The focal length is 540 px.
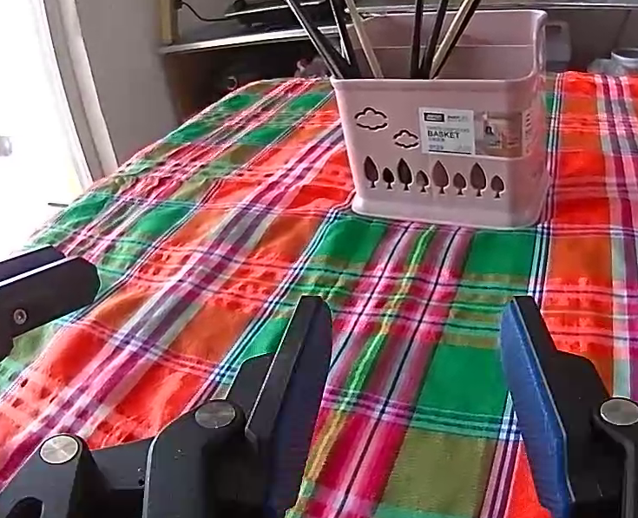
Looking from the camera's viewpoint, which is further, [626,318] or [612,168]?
[612,168]

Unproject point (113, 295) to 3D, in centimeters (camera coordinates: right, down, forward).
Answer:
(-15.8, 3.2, 38.9)

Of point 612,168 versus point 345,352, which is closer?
point 345,352

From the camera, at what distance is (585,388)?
0.270 ft

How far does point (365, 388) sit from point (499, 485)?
0.291 feet

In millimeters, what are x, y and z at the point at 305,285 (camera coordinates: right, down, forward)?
(-9, 18, 358)

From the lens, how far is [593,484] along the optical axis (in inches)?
2.58

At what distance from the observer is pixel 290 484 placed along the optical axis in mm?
81

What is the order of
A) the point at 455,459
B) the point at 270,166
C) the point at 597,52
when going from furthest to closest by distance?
the point at 597,52 > the point at 270,166 > the point at 455,459

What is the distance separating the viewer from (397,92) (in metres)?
0.35

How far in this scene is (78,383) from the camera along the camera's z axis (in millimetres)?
309

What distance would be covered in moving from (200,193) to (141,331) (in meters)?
0.19

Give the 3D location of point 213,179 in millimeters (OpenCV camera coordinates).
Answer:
(-105, -75, 514)

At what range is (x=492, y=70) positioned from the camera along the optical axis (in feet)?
1.14

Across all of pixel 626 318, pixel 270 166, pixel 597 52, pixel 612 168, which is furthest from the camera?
pixel 597 52

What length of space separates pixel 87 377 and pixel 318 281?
0.546 ft

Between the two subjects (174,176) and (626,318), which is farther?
(174,176)

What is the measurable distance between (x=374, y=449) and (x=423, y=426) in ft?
0.09

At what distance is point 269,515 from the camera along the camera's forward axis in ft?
0.24

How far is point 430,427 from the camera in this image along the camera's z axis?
243mm

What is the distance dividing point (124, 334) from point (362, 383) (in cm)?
16.7

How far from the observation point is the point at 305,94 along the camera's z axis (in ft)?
2.37

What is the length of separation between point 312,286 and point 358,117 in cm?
12.8
